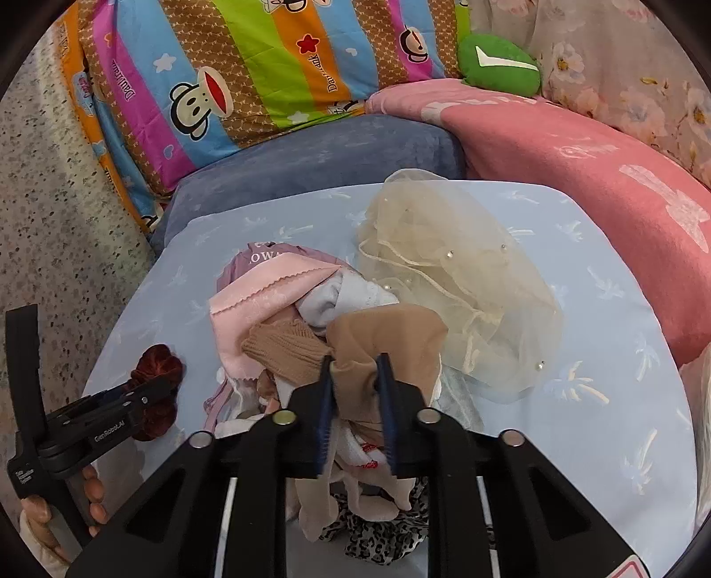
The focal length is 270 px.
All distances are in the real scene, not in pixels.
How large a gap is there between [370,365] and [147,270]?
2.756ft

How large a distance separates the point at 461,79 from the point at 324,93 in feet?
1.983

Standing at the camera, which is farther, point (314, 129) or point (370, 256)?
point (314, 129)

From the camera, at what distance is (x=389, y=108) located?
0.719 m

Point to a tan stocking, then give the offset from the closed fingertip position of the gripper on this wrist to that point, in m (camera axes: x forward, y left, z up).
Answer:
(382, 338), offset (-0.002, -0.011, 0.018)

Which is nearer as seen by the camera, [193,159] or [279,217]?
[279,217]

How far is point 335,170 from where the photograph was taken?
1.696 ft

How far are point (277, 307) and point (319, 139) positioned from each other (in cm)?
66.1

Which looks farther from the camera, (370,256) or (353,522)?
(370,256)

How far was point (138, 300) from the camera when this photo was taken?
12.21 inches

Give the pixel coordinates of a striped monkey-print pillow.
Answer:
(249,71)

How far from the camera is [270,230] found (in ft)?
1.107

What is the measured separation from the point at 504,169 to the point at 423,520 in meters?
0.578

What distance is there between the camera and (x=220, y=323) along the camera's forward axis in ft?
0.507

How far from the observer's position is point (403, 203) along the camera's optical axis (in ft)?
0.651

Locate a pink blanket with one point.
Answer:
[578, 147]

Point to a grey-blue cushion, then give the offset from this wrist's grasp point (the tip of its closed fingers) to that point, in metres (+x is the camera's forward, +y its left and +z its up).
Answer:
[311,156], offset (0.419, 0.103, 0.354)

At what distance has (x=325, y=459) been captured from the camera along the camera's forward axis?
6.8cm

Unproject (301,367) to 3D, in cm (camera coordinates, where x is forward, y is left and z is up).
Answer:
(12.9, 2.7, -3.3)

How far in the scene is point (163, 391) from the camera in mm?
172

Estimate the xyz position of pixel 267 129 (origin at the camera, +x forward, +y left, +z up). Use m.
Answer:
(0.700, 0.278, 0.523)

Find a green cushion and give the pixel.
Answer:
(498, 65)
